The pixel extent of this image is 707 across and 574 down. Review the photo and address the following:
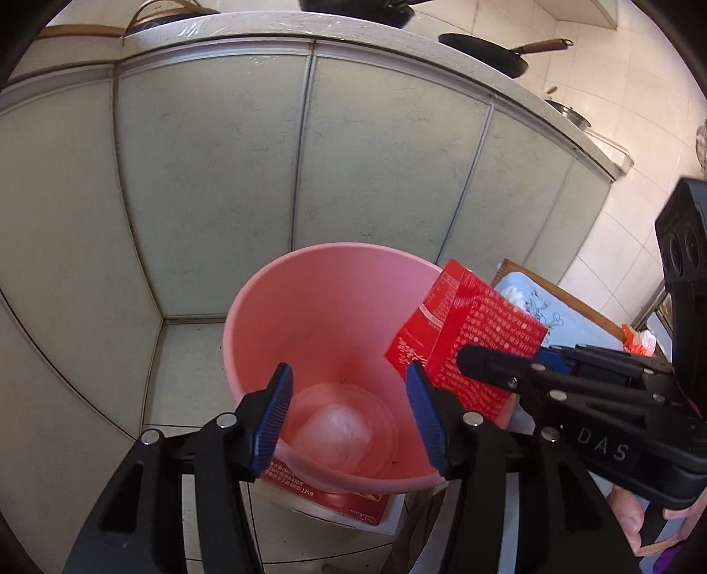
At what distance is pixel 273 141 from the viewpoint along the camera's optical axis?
16.97 inches

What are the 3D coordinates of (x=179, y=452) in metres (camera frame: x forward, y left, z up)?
(0.064, 0.054, -0.048)

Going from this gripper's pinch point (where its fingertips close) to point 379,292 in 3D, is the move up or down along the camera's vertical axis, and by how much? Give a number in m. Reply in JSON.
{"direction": "up", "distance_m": 0.044}

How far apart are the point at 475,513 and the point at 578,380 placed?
0.066 metres

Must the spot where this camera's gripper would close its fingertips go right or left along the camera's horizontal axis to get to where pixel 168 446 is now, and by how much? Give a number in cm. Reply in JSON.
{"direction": "left", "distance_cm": 5.8}

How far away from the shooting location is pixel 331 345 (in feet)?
1.128

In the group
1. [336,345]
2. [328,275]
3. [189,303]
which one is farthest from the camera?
[189,303]

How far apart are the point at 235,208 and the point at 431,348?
1.634 ft

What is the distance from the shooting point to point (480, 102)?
429 mm

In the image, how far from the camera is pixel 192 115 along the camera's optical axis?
0.344 m

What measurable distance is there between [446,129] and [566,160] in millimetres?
469

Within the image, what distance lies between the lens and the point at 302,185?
509mm

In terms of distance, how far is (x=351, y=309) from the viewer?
12.28 inches

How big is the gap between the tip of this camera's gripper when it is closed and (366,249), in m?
0.166

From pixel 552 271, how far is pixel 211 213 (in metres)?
1.240

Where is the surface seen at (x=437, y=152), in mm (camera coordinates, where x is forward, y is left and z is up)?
(511, -188, 323)

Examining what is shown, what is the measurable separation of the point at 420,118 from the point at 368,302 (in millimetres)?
415

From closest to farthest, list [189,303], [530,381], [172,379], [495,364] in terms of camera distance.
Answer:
1. [530,381]
2. [495,364]
3. [172,379]
4. [189,303]

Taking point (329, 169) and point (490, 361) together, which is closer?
point (490, 361)

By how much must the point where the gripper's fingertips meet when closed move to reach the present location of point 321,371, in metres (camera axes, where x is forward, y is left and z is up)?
(0.231, 0.040, -0.063)

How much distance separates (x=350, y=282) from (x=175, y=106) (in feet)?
1.504

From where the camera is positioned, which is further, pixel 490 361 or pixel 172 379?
pixel 172 379

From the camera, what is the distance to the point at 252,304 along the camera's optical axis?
0.204 meters

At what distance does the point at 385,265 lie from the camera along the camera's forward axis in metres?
0.280

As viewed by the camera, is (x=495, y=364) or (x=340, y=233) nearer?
(x=495, y=364)

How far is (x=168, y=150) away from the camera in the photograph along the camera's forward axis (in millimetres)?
373

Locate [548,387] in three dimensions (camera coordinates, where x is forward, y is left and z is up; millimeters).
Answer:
(78, -73, -32)
